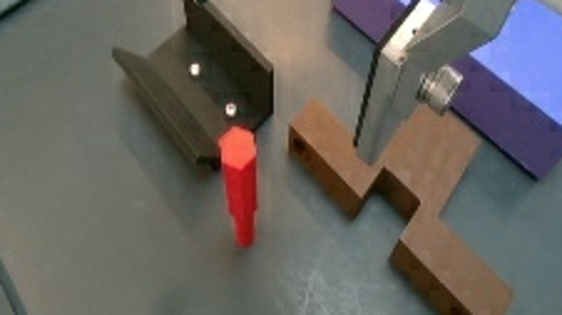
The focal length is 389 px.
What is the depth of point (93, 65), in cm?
38.4
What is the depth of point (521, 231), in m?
0.31
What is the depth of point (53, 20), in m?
0.41
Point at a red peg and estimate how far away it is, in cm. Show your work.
Position in the image: (242, 186)
Edges: (226, 188), (256, 185)
Span in pixels = √((256 - 226)² + (188 - 185)²) = 30 px
Physical span ≈ 1.8 cm
Distance = focal length · physical span / span in pixels = 389 · 1.8 / 30 = 23.3 cm
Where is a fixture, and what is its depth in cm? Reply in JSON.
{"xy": [197, 88], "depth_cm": 36.2}
